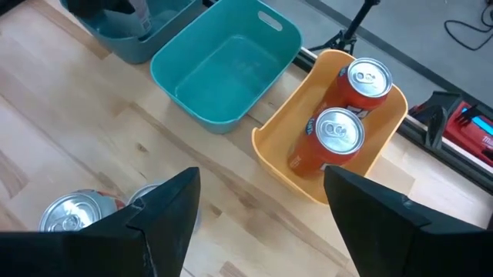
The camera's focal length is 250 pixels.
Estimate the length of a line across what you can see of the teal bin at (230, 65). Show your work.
Physical size ≈ 15.5 cm
Edges: (189, 24), (266, 91)
Apparent size = √((266 − 189)² + (91 − 24)²) = 102 px
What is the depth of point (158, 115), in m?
0.396
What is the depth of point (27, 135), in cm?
37.2
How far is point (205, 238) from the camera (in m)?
0.341
